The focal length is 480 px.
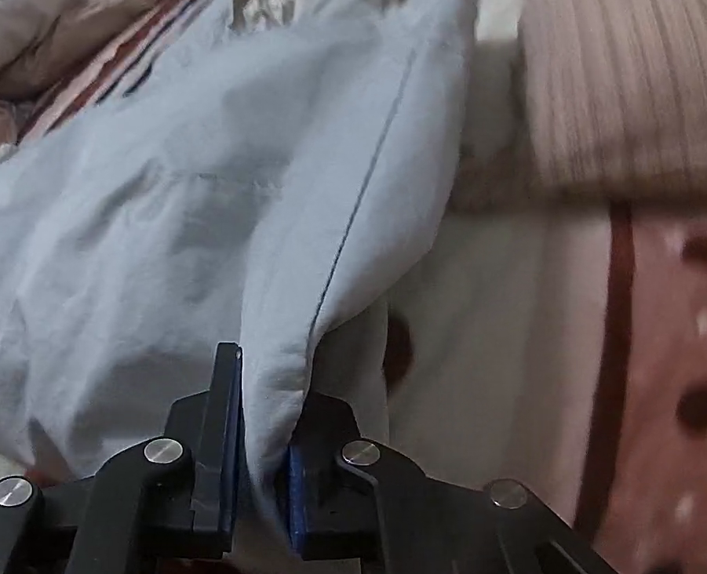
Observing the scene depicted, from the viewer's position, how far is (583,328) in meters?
0.16

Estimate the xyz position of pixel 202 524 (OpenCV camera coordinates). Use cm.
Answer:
(-2.1, 3.7, 6.5)

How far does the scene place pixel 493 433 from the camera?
16.1 cm

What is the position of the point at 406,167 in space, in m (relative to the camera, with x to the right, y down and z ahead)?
(0.015, -0.032, 0.130)

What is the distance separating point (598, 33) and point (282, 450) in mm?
196

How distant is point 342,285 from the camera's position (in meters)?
0.11

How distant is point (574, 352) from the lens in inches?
6.29

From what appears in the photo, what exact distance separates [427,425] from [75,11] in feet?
3.21

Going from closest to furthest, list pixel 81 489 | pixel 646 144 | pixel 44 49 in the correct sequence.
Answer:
pixel 81 489, pixel 646 144, pixel 44 49

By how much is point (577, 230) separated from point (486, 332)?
0.06m

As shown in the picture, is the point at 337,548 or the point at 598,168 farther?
the point at 598,168

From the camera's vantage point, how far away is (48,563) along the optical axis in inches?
2.27

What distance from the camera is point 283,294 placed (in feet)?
0.36

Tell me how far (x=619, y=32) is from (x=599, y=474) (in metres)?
0.16

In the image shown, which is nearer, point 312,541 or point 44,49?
point 312,541

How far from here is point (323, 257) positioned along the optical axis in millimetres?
115

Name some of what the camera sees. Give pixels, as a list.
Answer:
- pillows (678, 50)

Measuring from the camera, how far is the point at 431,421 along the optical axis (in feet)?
0.57
